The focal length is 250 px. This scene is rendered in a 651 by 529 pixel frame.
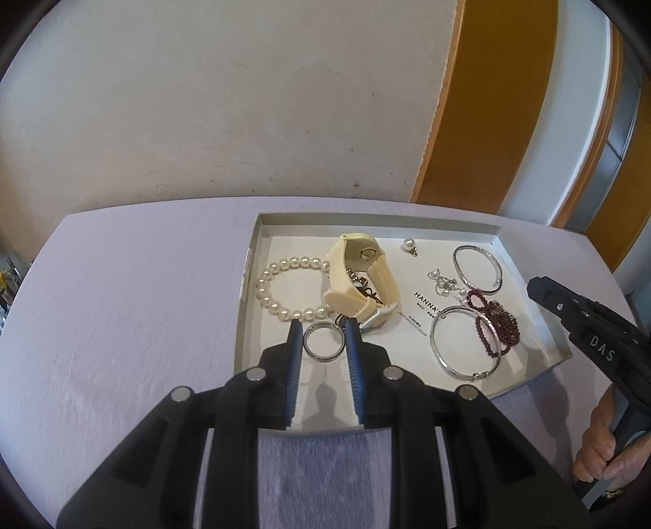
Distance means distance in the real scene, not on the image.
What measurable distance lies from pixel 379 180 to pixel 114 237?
36.1cm

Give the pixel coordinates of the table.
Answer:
(122, 285)

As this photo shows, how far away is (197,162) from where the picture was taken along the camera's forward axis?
273 millimetres

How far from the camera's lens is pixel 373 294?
203mm

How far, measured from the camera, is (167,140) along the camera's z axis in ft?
0.79

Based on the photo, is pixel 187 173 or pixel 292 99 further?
pixel 187 173

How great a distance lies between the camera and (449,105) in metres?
0.22

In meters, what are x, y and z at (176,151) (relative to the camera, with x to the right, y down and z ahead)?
(-0.190, -0.148, 0.255)

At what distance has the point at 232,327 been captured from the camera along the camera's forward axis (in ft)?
0.59

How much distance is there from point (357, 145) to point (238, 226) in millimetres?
171

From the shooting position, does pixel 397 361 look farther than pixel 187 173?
No

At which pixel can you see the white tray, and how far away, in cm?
[525,366], 16.5 cm

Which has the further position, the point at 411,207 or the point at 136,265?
the point at 411,207

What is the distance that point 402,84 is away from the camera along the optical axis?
217 millimetres

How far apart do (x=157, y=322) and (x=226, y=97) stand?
0.795ft

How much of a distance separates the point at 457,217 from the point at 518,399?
254mm

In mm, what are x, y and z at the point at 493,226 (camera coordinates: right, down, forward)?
(216, -52, 262)

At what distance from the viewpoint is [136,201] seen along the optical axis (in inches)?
11.62

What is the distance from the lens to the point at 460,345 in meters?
0.18
